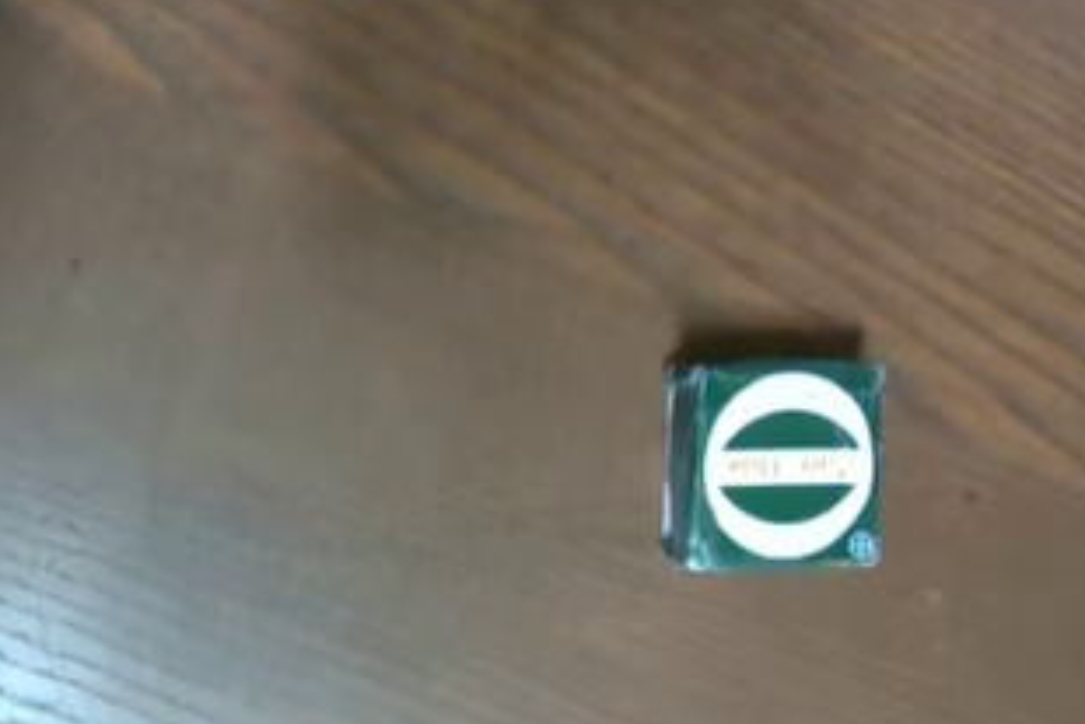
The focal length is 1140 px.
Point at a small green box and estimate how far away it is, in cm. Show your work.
Location: (775, 421)
Edge pixels: (666, 466), (880, 466)
Size in pixels = 880 − 666 = 214 px
True size ≈ 6.7 cm
Depth = focal length × true size / size in pixels = 1140 × 6.7 / 214 = 35.7 cm
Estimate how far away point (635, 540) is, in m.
0.36
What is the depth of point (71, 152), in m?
0.33
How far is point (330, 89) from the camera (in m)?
0.34
